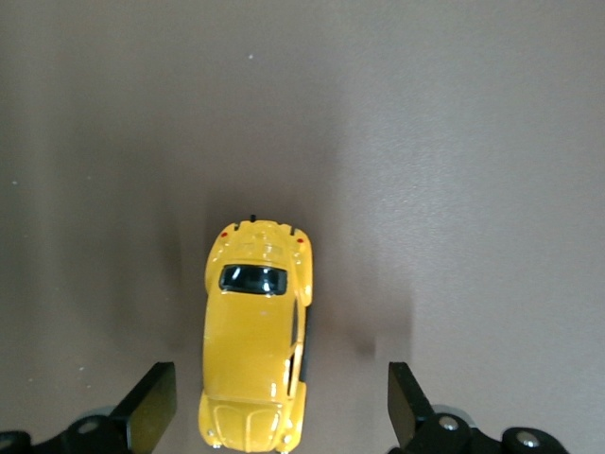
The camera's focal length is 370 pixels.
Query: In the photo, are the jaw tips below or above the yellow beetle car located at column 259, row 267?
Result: below
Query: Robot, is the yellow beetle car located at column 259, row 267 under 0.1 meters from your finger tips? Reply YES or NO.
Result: YES
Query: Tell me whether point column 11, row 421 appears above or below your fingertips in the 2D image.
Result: below
